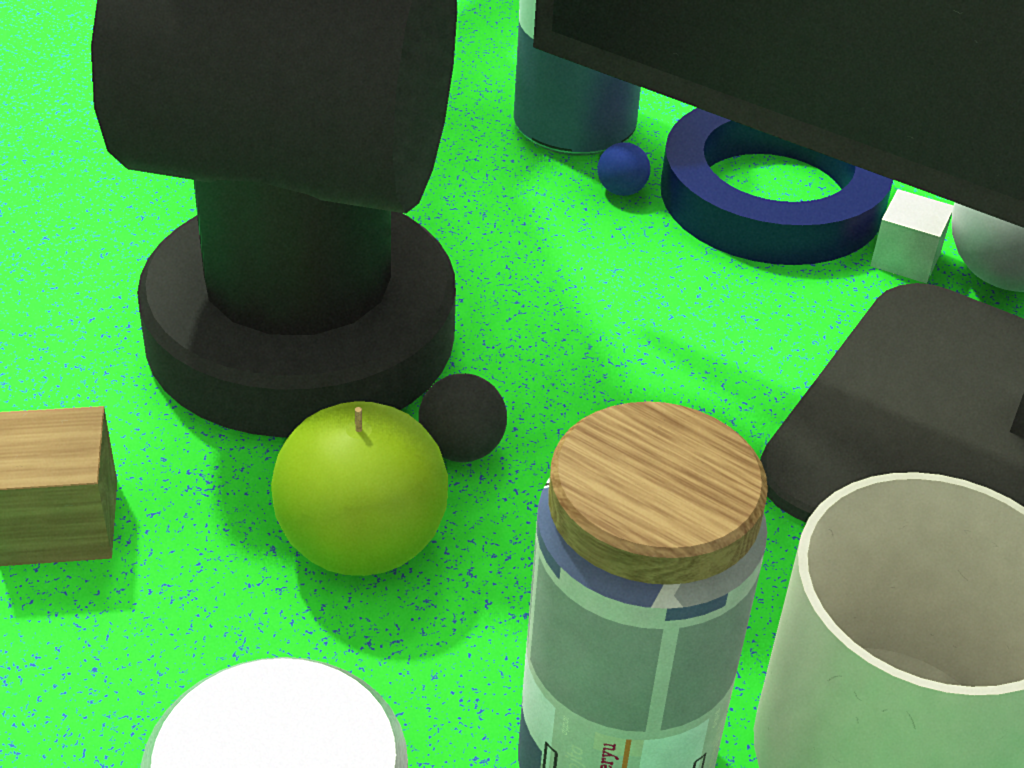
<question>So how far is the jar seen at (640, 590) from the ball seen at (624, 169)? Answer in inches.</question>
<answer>14.9</answer>
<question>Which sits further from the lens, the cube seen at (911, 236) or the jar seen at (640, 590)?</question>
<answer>cube</answer>
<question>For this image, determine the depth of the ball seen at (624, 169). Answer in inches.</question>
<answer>30.6</answer>
